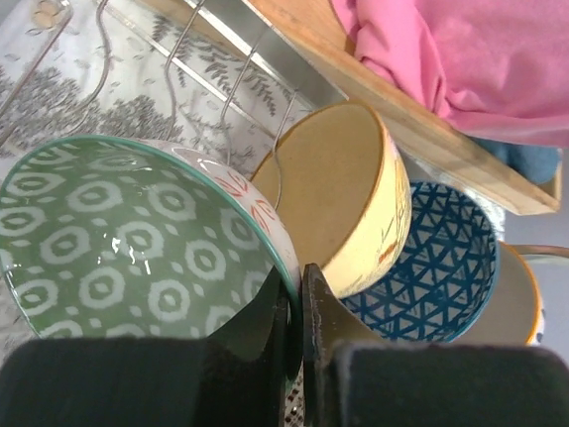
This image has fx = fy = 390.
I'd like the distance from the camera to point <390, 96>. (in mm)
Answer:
308 millimetres
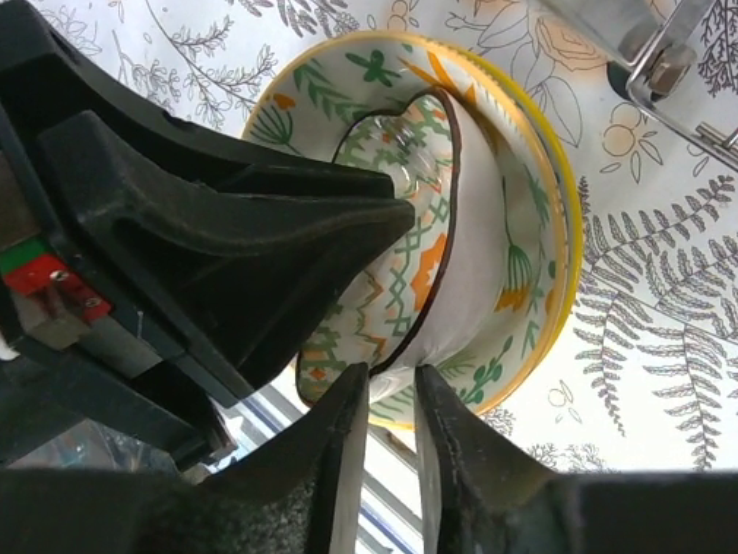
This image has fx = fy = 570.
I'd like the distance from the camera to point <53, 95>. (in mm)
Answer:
112 millimetres
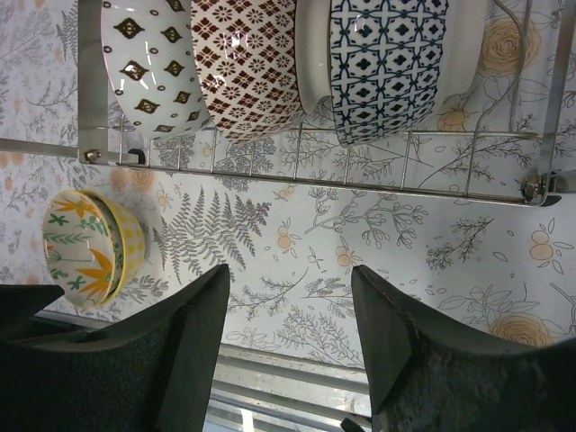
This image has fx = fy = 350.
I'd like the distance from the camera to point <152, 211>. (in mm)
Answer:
395 millimetres
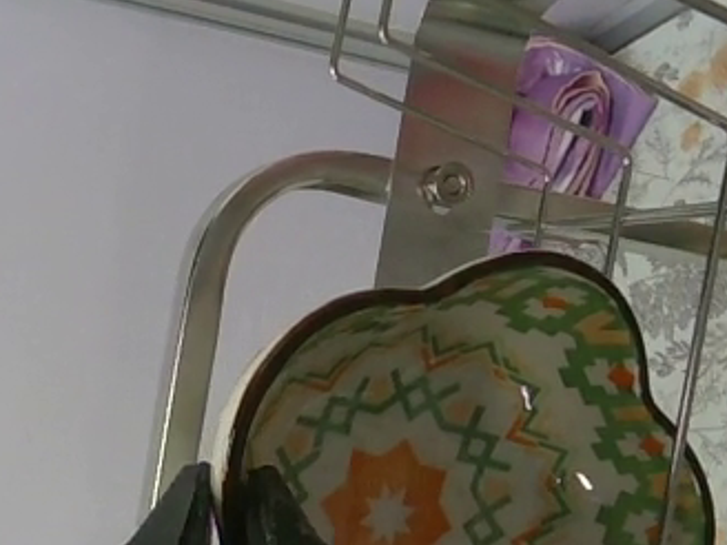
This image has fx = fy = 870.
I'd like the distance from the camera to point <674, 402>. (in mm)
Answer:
659 millimetres
